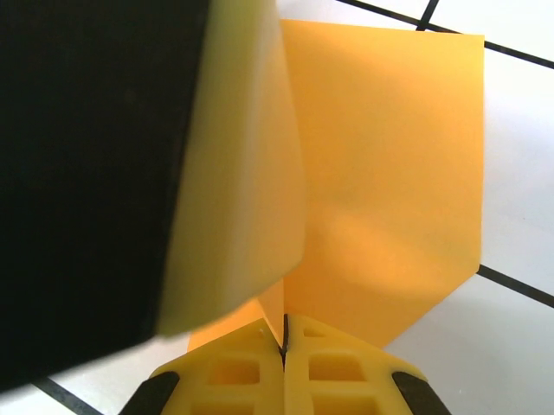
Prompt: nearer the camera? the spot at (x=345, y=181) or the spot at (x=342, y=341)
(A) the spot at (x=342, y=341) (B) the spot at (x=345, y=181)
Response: A

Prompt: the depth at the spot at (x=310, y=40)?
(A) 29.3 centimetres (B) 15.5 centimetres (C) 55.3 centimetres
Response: B

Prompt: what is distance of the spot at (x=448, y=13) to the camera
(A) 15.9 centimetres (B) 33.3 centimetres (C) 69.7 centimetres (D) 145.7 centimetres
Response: A

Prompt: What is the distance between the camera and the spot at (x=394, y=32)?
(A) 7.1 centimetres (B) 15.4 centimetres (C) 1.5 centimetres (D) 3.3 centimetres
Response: B

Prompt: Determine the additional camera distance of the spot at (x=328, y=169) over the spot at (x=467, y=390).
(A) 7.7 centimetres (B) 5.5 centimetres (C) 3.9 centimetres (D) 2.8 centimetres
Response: D

